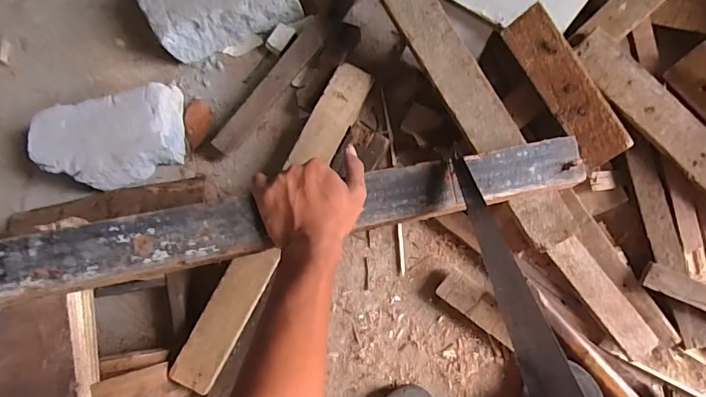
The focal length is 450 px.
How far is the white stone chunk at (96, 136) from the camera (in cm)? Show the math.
Endpoints: (28, 158), (183, 121)
True size ≈ 23.9 cm
Size in pixels = √((183 - 28)² + (158 - 121)²) = 159 px
Depth = focal length · true size / size in pixels = 450 · 23.9 / 159 = 67.6 cm
